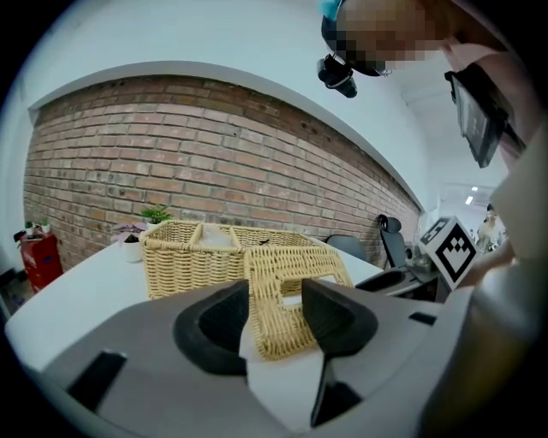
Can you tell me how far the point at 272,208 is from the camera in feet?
2.06

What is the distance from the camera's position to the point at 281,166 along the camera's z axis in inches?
24.15

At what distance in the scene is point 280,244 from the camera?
1.023ft

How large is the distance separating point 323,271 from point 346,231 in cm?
83.3

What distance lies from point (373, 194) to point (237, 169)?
110.8 centimetres

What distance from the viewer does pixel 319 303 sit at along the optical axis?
70 mm

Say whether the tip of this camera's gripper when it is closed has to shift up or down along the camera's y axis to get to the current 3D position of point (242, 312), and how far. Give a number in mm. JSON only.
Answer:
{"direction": "down", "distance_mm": 19}

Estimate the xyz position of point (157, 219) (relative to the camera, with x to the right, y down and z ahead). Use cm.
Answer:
(-33.8, 0.5, 29.8)

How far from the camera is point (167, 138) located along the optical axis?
403mm

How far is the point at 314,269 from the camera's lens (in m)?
0.17

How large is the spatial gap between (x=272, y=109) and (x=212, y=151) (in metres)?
0.37

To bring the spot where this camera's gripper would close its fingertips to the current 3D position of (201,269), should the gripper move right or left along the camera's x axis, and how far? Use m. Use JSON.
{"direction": "left", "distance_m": 0.092}

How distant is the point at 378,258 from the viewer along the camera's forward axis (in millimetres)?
1185

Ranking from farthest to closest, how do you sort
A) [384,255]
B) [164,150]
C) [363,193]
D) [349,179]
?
[384,255] → [363,193] → [349,179] → [164,150]

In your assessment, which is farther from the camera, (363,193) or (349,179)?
(363,193)

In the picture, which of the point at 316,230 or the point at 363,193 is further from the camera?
the point at 363,193

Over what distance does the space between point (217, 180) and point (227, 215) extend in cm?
15.6

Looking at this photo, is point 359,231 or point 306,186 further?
point 359,231

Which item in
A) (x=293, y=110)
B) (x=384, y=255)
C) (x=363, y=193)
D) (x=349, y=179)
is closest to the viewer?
(x=293, y=110)

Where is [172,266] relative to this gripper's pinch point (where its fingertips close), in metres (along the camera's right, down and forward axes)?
(-0.125, 0.003, 0.011)

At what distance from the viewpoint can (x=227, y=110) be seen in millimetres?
474

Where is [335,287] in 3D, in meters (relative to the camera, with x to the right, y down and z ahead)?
(0.038, 0.043, 0.071)

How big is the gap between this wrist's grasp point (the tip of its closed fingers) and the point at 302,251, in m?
0.08

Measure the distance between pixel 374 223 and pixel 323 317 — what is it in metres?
1.31

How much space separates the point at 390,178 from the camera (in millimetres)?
1069

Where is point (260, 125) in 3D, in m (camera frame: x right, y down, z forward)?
(-0.067, -0.445, 0.542)

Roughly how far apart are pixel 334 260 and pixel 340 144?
2.792 ft
